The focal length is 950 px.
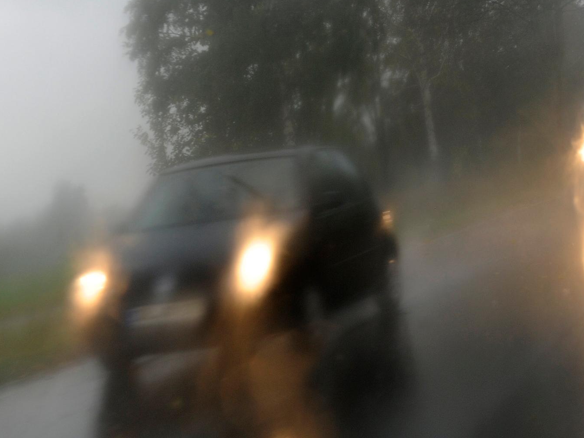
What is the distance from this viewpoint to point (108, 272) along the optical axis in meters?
7.73

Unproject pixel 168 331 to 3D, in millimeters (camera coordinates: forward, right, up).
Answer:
(7313, -938, -859)

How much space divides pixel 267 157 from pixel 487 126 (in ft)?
93.6

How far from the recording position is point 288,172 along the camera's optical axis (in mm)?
8615

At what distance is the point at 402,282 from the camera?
37.4ft

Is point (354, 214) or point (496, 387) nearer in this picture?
point (496, 387)

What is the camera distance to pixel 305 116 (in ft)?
111

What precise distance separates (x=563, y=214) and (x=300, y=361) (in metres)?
11.1

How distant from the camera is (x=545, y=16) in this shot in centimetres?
3080

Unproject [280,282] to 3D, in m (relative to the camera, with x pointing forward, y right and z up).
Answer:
(7.54, -0.09, -0.51)

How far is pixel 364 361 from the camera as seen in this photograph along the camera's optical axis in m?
7.23

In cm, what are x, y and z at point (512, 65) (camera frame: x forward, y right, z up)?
(3442, 811, 566)

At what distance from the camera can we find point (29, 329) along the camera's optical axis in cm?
1049

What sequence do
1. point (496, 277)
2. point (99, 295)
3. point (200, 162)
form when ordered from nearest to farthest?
point (99, 295)
point (200, 162)
point (496, 277)

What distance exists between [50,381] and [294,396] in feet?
9.06

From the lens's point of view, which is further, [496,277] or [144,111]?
[144,111]

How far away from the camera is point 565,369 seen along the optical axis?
6234mm

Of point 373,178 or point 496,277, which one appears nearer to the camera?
point 496,277

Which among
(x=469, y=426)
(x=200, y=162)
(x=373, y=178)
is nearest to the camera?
(x=469, y=426)

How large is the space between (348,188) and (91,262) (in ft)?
8.85

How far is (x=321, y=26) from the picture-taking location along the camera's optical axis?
33127 millimetres

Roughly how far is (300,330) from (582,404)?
290 centimetres

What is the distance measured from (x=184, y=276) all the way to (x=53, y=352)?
2.65 meters
